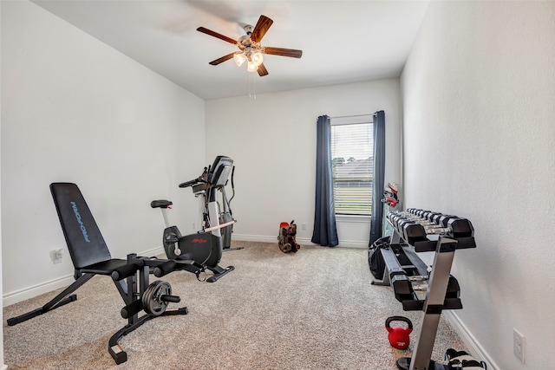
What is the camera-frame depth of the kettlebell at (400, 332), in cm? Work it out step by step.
Edges: (399, 315), (399, 350)
Real size across the line of sight ≈ 21.1 cm
Size in pixels = 350 − 315 = 35 px
Focal length ≈ 250 px
Distance = focal length × real size / size in pixels = 250 × 21.1 / 35 = 150.7 cm
